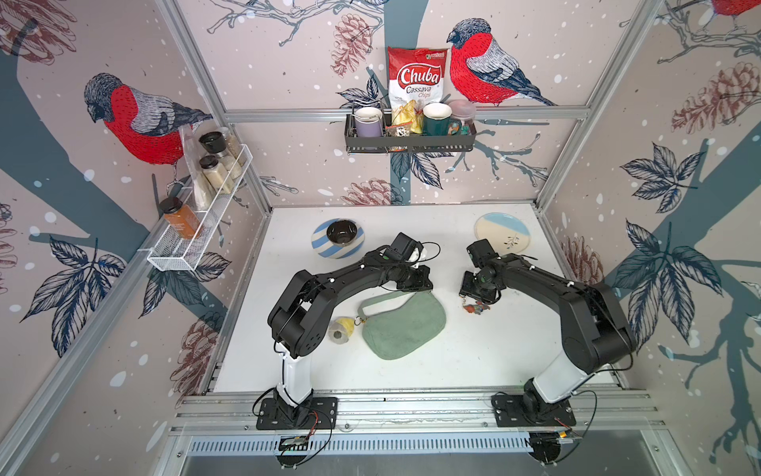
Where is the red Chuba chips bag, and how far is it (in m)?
(417, 74), 0.796 m
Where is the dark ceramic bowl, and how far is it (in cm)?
(335, 229), 107.4 cm
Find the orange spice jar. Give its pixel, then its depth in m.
(176, 212), 0.660 m
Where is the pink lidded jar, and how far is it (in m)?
(463, 111), 0.859 m
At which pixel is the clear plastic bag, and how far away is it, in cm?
(192, 131), 84.0 cm
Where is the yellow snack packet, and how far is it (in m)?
(412, 111), 0.845 m
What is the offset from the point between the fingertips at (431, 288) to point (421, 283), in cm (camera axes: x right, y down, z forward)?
-4.1, -3.2, -10.0
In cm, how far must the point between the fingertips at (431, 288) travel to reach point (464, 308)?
13.7
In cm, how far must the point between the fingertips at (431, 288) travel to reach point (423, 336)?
14.5
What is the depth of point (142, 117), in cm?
66.9
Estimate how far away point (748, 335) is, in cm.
55.4
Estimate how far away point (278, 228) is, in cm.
118.4
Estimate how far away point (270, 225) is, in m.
1.19
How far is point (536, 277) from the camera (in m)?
0.59
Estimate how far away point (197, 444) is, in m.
0.71
